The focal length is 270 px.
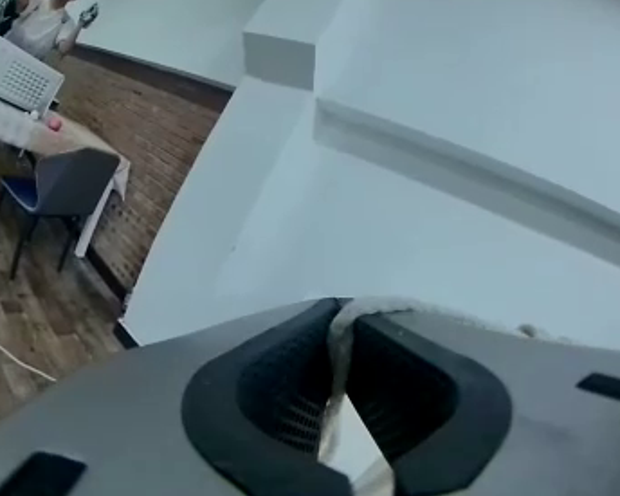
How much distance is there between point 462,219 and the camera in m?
1.022

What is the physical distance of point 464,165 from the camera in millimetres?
1007

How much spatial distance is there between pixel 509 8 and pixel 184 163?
1972mm

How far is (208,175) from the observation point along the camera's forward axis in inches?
46.22

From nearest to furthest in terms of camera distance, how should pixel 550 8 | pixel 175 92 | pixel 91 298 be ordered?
pixel 550 8 < pixel 91 298 < pixel 175 92

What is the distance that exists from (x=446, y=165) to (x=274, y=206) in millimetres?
774

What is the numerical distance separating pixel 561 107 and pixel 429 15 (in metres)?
0.746

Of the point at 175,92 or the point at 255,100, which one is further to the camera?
the point at 175,92

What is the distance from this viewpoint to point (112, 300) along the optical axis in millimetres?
1526

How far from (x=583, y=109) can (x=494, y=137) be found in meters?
0.462

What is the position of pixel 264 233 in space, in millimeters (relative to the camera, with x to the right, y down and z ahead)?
(-207, -61, 1238)

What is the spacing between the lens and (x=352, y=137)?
3.827 feet

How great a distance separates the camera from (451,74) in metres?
0.885

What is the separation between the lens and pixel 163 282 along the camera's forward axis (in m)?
1.233

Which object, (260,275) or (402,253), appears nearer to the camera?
(402,253)

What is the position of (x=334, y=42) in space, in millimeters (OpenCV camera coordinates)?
(95, -866, 936)

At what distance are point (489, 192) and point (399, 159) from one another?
16.27 inches

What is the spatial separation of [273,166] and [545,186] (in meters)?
1.106

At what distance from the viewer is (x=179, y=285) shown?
120.0 centimetres

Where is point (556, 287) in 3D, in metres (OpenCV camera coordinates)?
(0.982, 0.227, 0.902)

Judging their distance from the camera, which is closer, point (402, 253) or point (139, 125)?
point (402, 253)

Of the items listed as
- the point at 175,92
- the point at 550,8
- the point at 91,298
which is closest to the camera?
the point at 550,8

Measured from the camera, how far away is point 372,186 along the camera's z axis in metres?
1.138
